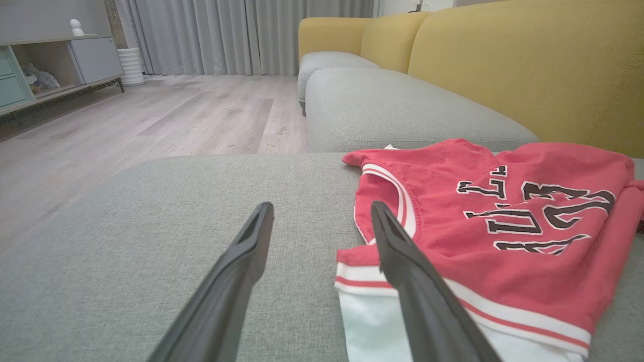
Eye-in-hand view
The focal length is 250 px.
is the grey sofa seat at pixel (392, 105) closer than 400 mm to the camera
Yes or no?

No.

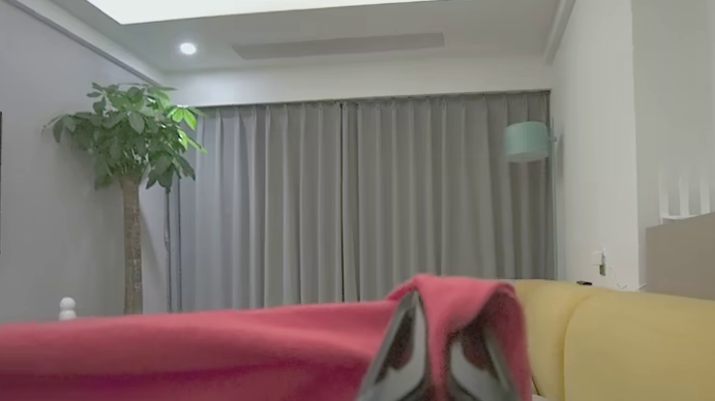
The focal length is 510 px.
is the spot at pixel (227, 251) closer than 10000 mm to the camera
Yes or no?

Yes.

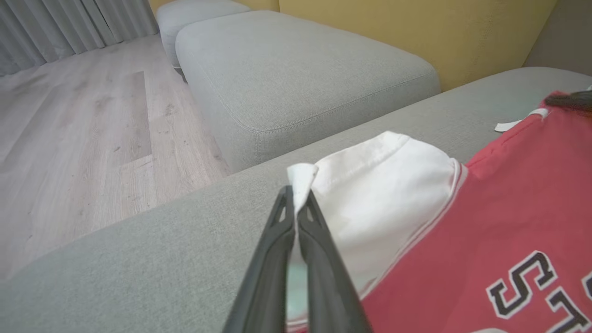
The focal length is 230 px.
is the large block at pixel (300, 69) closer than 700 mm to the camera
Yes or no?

Yes.

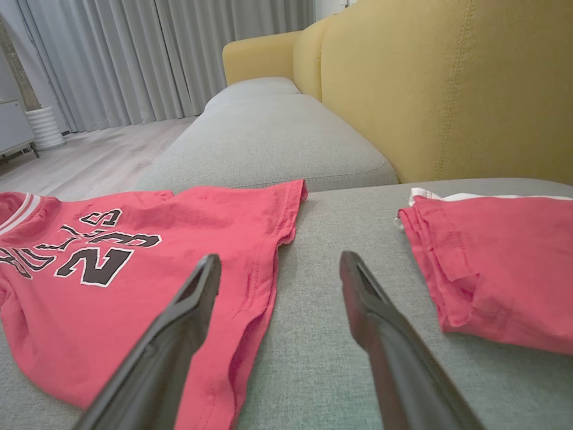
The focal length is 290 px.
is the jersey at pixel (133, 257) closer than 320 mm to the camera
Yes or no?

Yes.

